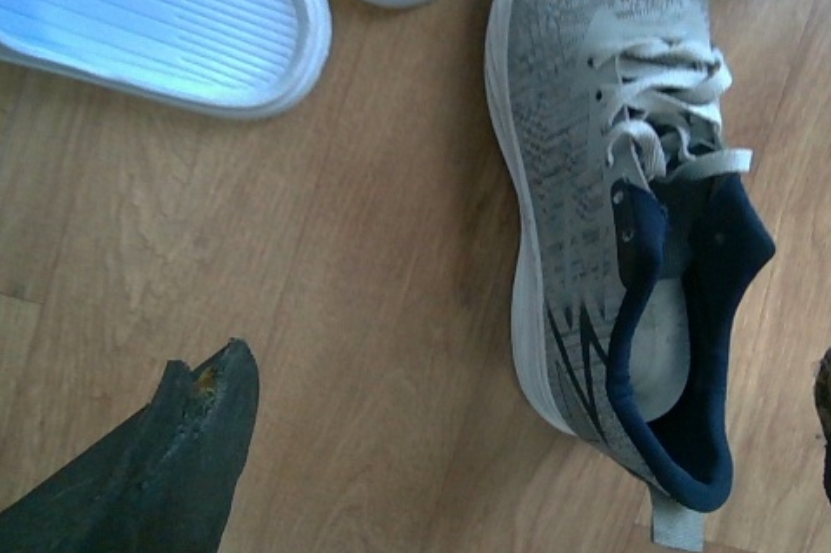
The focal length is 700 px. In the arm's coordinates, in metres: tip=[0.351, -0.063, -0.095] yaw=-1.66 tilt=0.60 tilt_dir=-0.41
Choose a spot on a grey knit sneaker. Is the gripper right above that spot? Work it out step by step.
Grey knit sneaker: pixel (647, 244)
Going straight down, the gripper lands at: (376, 282)
Error right in the picture ≈ 0.077 m
Error up in the picture ≈ 0.020 m
Picture right, in the arm's axes = (cos(yaw), sin(yaw)) = (cos(-1.66), sin(-1.66)) = (-0.089, -0.996)
Picture up, in the arm's axes = (-sin(yaw), cos(yaw)) = (0.996, -0.089)
Move = error right · picture right + error up · picture up = 0.077 · (-0.089, -0.996) + 0.020 · (0.996, -0.089) = (0.013, -0.078) m
New position = tip + move = (0.351, -0.063) + (0.013, -0.078) = (0.364, -0.141) m
Length of the move = √(0.013² + (-0.078)²) = 0.079 m
Lined up (within 0.02 m)? 0.079 ≥ 0.02, so no
